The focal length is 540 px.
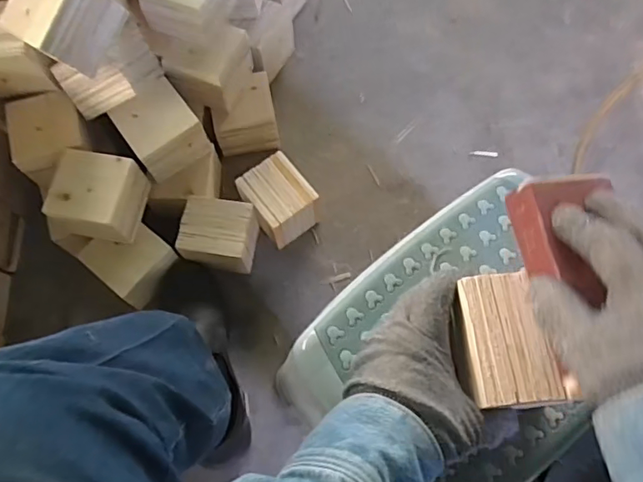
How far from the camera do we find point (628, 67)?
937 mm

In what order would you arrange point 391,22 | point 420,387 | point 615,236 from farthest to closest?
point 391,22, point 420,387, point 615,236

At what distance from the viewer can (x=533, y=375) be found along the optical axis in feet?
1.24

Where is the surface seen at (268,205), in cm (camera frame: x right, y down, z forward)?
(-7.5, -5.0, 75.8)

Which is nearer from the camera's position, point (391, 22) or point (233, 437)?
point (233, 437)

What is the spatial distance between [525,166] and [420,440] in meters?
0.63

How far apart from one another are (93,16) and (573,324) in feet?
2.02

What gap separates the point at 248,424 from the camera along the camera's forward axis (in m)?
0.74

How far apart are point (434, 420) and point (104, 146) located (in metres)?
0.63

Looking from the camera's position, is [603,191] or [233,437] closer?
[603,191]

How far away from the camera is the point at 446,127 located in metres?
0.91

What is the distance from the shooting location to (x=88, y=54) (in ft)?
2.17

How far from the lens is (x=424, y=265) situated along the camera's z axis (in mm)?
505

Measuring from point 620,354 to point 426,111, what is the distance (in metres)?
0.66

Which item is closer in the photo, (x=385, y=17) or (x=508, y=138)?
(x=508, y=138)

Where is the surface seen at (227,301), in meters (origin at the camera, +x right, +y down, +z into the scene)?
(-0.138, 0.089, 0.794)

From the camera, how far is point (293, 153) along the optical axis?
892mm

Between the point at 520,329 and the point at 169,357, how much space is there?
37.0 cm

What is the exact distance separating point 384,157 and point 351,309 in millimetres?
440

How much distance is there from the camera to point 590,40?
0.97 m

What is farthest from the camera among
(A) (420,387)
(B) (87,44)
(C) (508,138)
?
(C) (508,138)

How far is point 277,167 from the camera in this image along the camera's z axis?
77.4 cm

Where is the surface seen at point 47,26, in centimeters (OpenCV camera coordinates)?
(-31.2, -24.4, 61.0)
